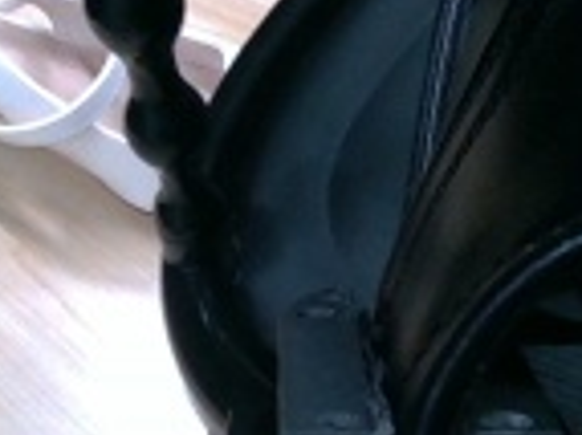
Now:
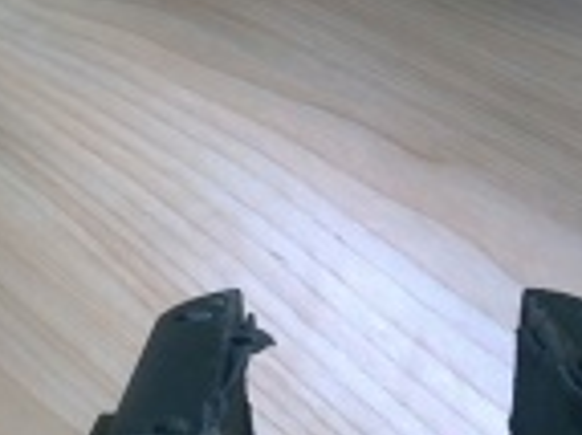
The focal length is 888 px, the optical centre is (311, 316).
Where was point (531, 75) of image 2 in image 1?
out of view
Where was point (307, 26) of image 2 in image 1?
out of view
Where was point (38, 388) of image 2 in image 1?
out of view
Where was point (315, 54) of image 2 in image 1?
out of view
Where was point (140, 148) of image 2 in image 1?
out of view
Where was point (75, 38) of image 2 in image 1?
out of view
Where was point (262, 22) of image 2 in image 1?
out of view
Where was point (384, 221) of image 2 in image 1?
out of view
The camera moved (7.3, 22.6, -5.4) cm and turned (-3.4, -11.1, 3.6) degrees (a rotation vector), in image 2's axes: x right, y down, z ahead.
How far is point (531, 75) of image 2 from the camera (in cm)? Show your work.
In image 1: out of view, so can't triangulate
Estimated depth ≈ 24.5 cm
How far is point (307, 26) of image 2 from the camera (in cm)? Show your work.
In image 1: out of view, so can't triangulate
Estimated depth ≈ 27.6 cm
